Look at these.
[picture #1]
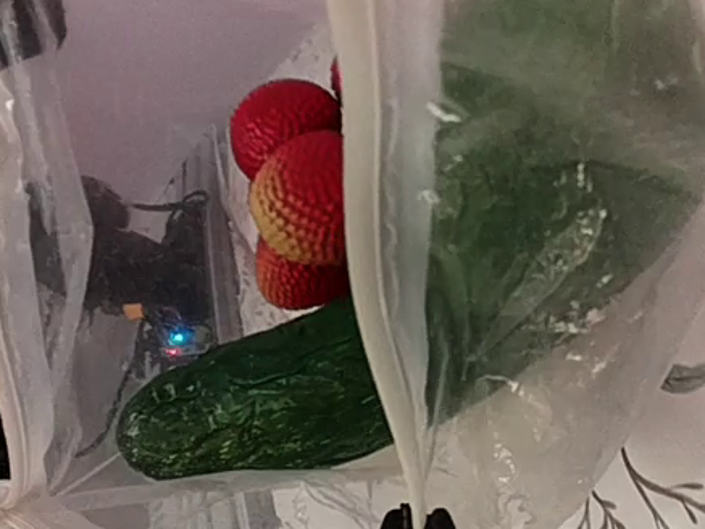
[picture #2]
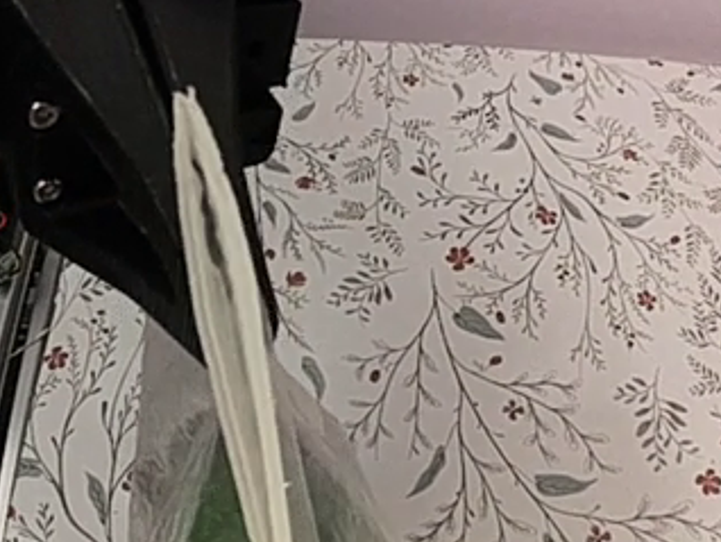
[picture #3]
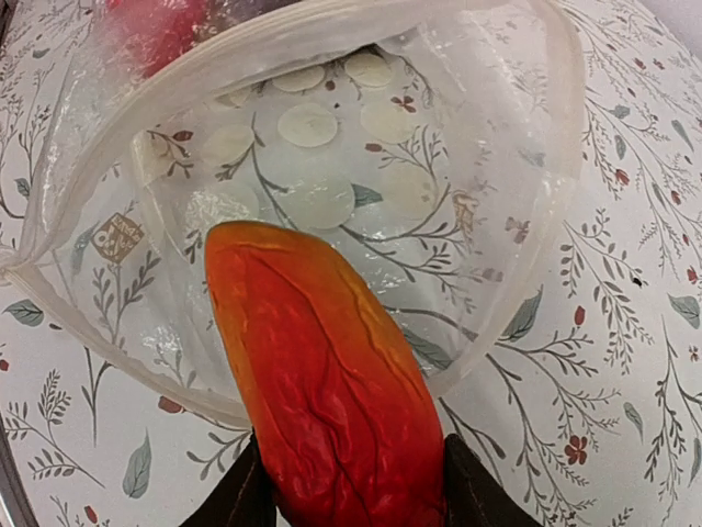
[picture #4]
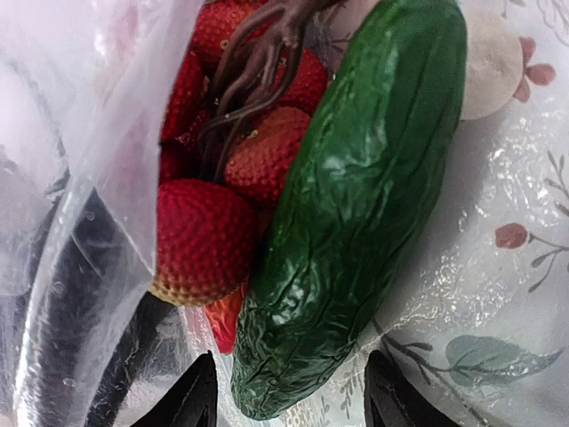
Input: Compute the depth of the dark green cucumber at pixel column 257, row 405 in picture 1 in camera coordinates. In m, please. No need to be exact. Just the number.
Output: 0.13
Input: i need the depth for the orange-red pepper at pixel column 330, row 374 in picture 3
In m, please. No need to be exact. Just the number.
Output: 0.08
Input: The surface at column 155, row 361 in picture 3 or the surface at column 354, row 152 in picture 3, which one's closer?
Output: surface at column 155, row 361 in picture 3
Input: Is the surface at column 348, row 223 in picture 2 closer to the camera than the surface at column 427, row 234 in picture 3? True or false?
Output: false
